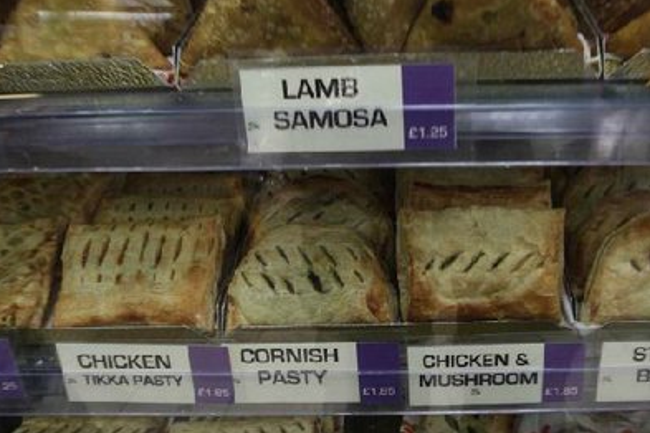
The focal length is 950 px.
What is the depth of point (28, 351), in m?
0.636
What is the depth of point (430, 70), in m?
0.531
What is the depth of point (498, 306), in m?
0.628
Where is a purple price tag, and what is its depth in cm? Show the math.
Pixel: (429, 106)
Endpoints: (425, 63), (430, 149)
Apparent size = √((430 − 425)² + (149 − 63)²) = 86 px
Real size ≈ 4.9 cm
Distance from the camera = focal length × real size ÷ apparent size = 950 × 4.9 ÷ 86 = 54.1 cm
